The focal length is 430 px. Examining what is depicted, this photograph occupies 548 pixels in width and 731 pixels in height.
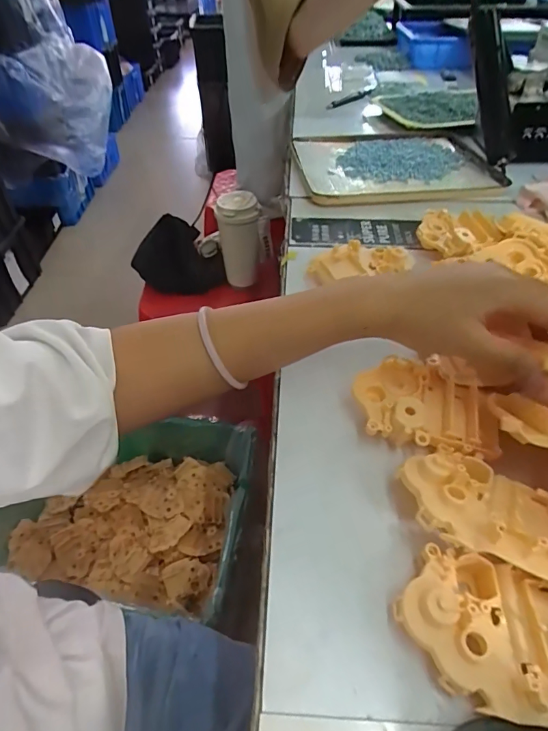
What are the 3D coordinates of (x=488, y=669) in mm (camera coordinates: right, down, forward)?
(96, 136, 193)

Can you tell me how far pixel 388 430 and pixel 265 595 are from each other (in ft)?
0.41

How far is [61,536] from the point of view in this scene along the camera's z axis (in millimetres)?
964

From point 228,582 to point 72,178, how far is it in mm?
2074

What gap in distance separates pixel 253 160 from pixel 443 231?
0.89 m

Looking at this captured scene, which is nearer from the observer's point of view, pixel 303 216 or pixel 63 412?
pixel 63 412

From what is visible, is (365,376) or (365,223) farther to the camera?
(365,223)

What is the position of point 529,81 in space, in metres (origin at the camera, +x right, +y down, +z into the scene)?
(0.344, -0.383, 0.582)

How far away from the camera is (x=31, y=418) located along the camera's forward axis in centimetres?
22.7

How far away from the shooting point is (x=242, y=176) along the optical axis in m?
1.27

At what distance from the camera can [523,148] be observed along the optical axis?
0.60 m

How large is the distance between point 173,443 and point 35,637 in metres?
0.77

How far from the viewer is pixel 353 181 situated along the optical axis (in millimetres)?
599

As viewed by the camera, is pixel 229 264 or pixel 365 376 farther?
pixel 229 264

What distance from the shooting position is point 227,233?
86.4 cm

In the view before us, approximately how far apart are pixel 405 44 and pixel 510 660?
4.480 feet

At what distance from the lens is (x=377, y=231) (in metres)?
0.49

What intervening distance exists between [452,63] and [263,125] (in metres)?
0.48

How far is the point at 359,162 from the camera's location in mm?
622

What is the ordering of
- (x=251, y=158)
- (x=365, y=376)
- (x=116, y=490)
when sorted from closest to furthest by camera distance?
(x=365, y=376), (x=116, y=490), (x=251, y=158)

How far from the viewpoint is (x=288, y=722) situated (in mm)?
197

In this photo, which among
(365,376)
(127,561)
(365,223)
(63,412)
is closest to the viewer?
(63,412)

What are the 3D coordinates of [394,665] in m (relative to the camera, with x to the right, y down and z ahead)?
(0.059, 0.146, 0.210)
